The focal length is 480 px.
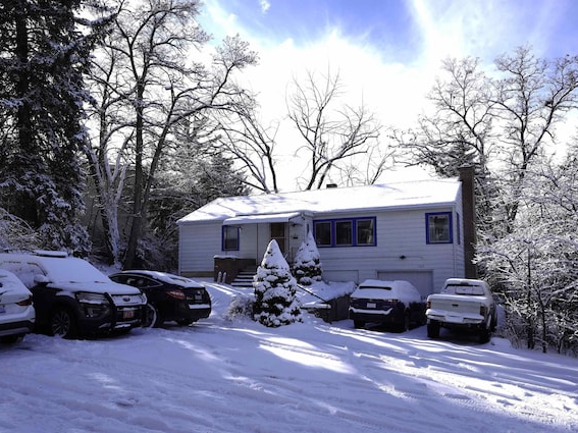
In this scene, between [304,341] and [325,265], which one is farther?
[325,265]

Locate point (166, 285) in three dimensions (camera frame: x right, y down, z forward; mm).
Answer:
(-3108, 1761, 12070)

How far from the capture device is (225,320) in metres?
14.2

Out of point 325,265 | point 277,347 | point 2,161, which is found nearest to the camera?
point 277,347

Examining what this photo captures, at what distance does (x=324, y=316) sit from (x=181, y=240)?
37.7ft

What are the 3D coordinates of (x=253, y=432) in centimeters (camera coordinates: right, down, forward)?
(-35, 211, 466)

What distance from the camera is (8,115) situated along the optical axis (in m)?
18.2

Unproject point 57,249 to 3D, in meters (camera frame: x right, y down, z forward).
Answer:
(-8.76, 1.24, 17.91)

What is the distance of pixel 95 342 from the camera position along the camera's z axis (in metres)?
9.21

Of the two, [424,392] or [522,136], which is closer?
[424,392]

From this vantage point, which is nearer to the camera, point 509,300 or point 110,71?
point 509,300

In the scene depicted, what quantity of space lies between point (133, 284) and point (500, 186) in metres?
11.3

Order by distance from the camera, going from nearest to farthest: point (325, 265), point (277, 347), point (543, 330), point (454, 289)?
1. point (277, 347)
2. point (543, 330)
3. point (454, 289)
4. point (325, 265)

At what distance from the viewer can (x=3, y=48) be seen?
18162 millimetres

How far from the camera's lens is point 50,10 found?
60.1ft

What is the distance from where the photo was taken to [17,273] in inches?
396

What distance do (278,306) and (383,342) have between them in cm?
361

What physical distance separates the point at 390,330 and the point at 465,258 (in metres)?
7.27

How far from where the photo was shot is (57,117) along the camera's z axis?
18.7 metres

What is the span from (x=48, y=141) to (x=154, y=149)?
11.7 metres

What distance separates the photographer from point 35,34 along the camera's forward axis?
62.7 feet

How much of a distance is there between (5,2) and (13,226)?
30.1 ft

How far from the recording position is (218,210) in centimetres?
2565
